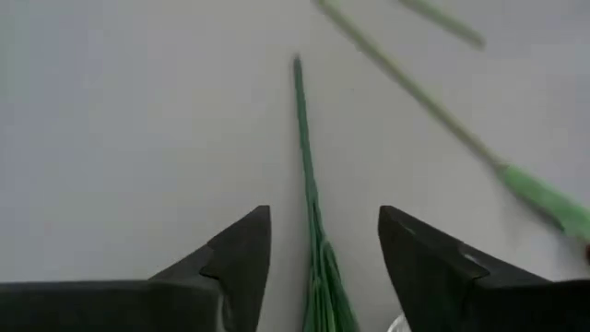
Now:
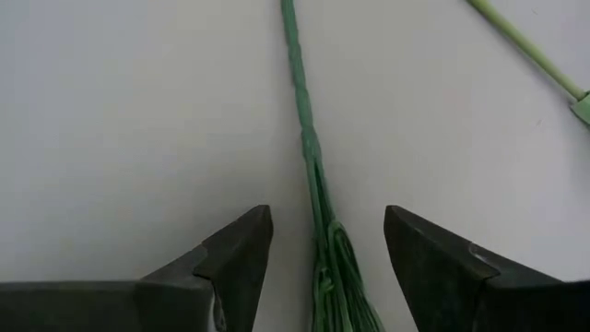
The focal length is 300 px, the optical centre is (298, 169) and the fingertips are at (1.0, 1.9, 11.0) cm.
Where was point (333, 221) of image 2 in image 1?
[323, 240]
